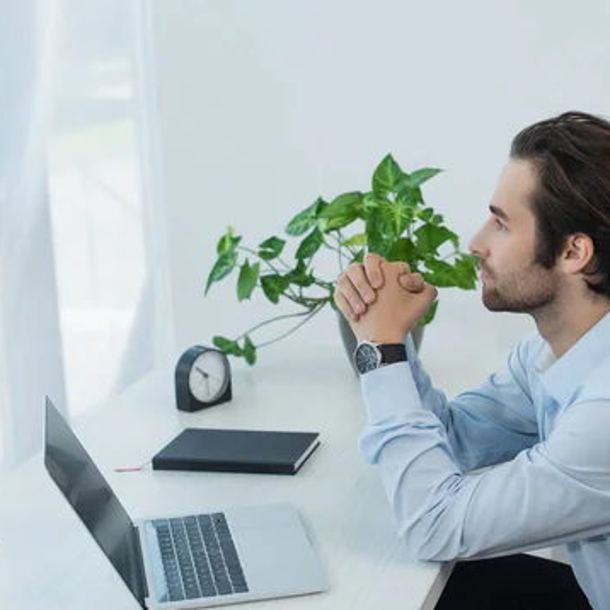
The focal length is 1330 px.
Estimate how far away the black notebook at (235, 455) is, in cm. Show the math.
Opposite edges: (161, 448), (312, 454)
Real size: about 21.1 cm
Size in pixels = sqrt((312 - 161)^2 + (454 - 448)^2) = 151 px
Depth = focal length * real size / size in pixels = 1330 * 21.1 / 151 = 185.8 cm
